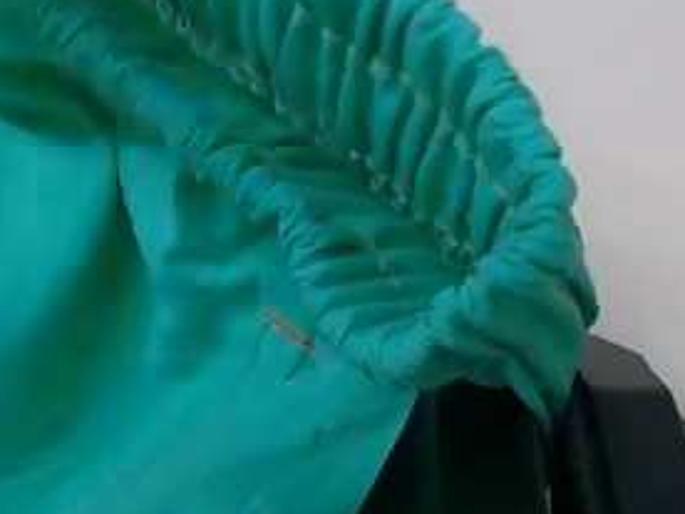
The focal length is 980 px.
1. Estimate the camera's range to the point at x=532, y=453.
The z-distance from the camera to the point at x=532, y=453 is 68 millimetres.
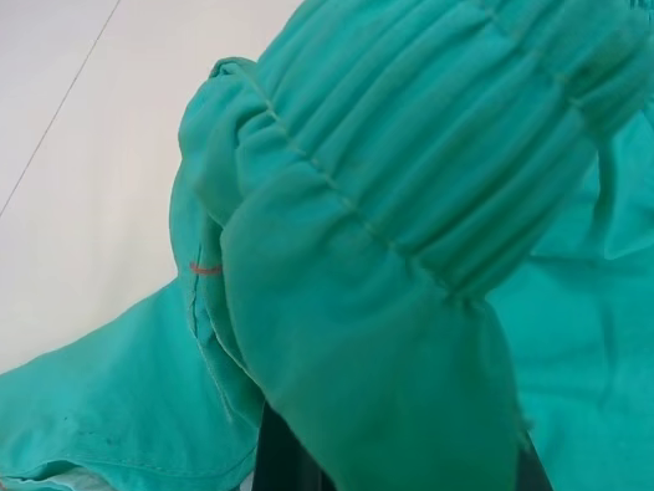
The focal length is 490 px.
2. Estimate the camera's range to the gathered waistband at x=424, y=162.
The z-distance from the camera to the gathered waistband at x=424, y=162 is 64 millimetres.
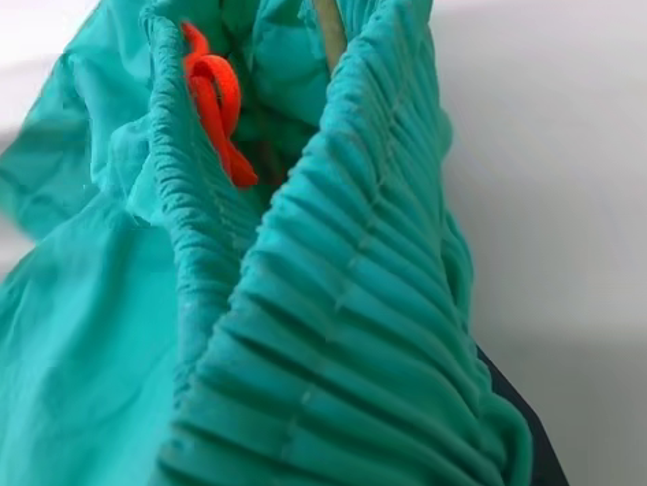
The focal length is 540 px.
3. Estimate the camera's range to the point at x=393, y=48.
The z-distance from the camera to the point at x=393, y=48 is 74 millimetres.
